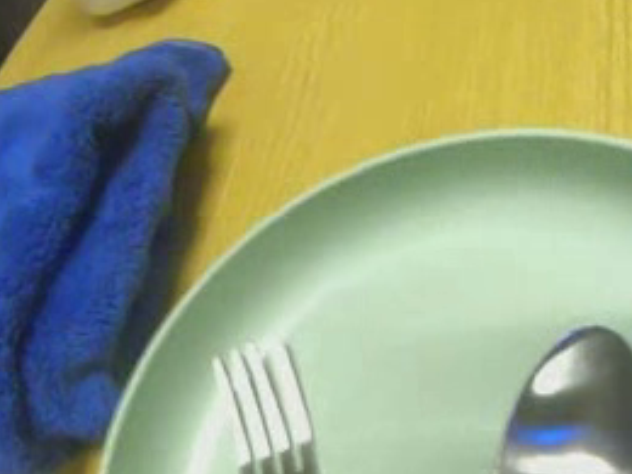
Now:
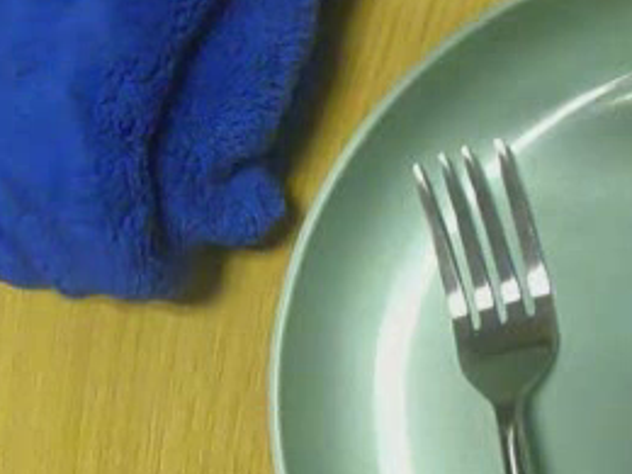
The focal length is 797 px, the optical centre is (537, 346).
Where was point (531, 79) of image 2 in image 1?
[298, 272]
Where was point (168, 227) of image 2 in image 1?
[31, 415]
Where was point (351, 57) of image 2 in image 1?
[182, 283]
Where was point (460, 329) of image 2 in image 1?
out of view
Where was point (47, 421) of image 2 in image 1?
out of view
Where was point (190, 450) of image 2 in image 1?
out of view
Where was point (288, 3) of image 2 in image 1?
[121, 236]
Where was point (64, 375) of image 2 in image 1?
out of view
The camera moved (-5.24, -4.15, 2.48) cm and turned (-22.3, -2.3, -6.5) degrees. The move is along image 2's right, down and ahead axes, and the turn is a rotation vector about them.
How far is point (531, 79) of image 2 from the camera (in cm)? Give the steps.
Match in image 1: (298, 272)
Lens distortion: too large to triangulate
Estimated depth ≈ 17.3 cm
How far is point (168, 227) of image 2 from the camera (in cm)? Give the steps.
Match in image 1: (31, 415)
Lens distortion: too large to triangulate
Estimated depth ≈ 18.0 cm
